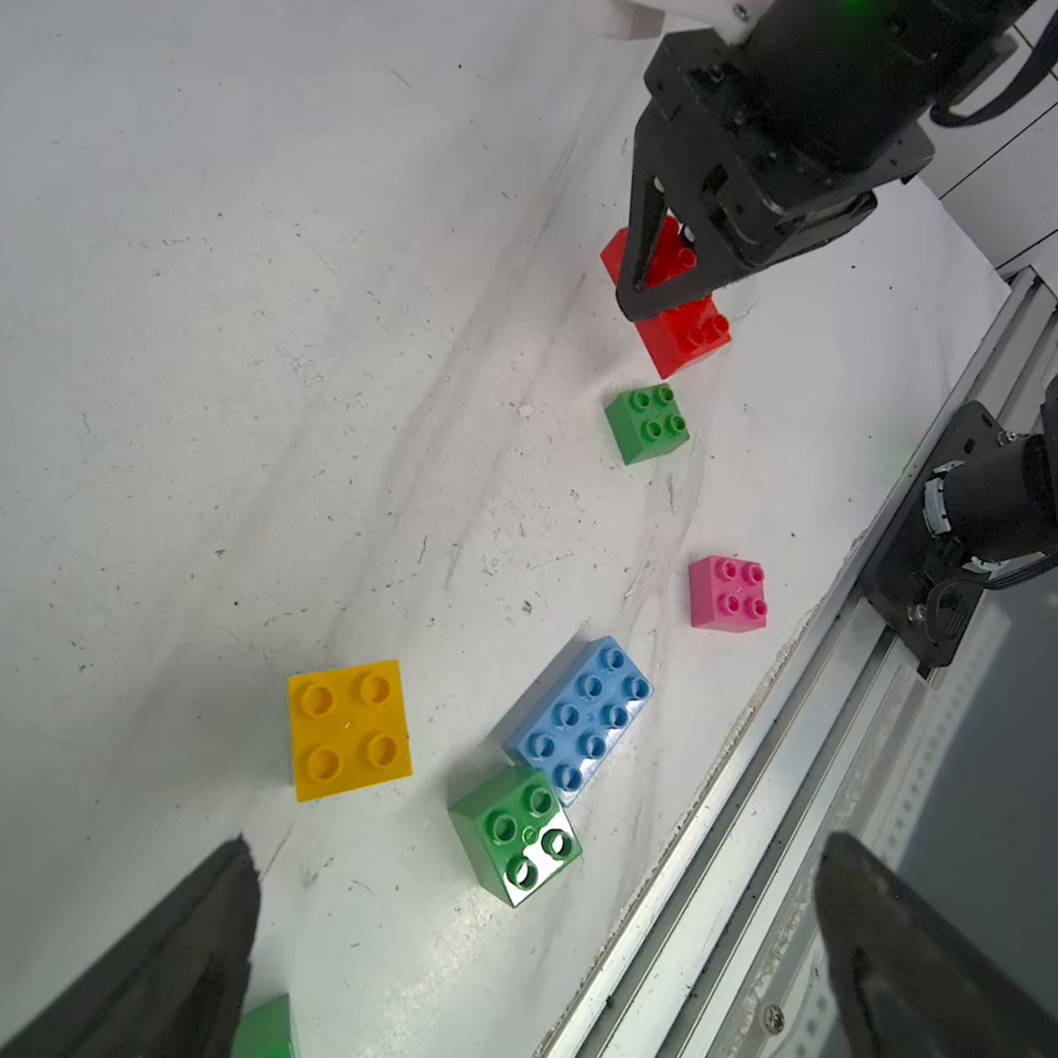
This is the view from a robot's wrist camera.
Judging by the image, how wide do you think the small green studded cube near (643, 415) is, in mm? 35 mm.
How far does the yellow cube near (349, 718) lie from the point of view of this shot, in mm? 173 mm.
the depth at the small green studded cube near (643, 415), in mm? 316 mm.
